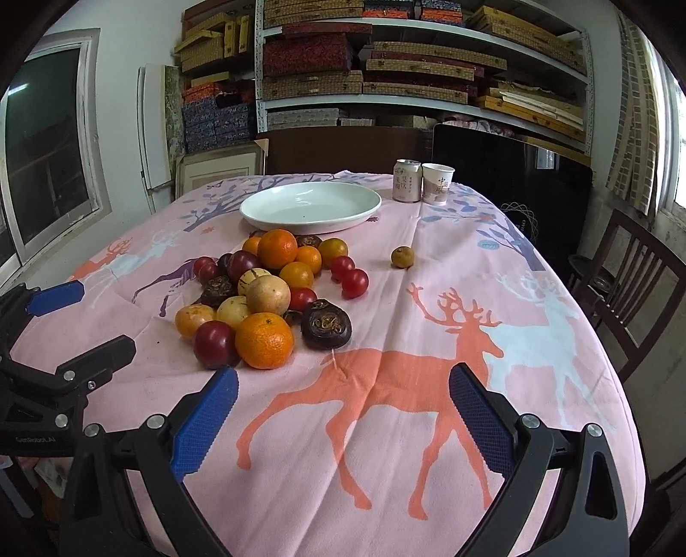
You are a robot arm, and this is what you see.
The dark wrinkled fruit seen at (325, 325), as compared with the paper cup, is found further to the left in the image.
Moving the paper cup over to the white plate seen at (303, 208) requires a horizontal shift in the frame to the left.
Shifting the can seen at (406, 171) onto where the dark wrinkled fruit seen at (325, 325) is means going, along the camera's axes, 0.145 m to the left, 0.281 m down and 0.285 m back.
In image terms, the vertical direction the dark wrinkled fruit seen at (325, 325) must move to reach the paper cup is up.
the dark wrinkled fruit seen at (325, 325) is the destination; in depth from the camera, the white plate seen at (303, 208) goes closer
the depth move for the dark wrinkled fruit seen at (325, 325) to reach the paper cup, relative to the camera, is farther
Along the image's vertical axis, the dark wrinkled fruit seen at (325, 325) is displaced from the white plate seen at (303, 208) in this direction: down.
